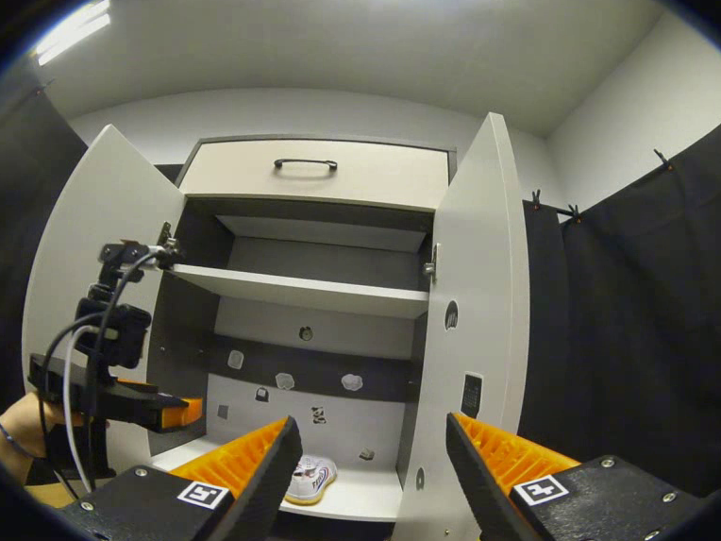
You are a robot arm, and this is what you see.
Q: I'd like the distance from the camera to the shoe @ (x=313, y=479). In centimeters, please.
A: 39.6 cm
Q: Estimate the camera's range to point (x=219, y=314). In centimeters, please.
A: 65.4 cm
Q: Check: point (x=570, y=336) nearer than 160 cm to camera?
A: yes
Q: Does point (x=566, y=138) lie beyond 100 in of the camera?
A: no
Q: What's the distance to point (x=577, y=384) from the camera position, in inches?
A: 27.7 in
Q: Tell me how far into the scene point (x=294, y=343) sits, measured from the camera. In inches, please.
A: 25.4 in
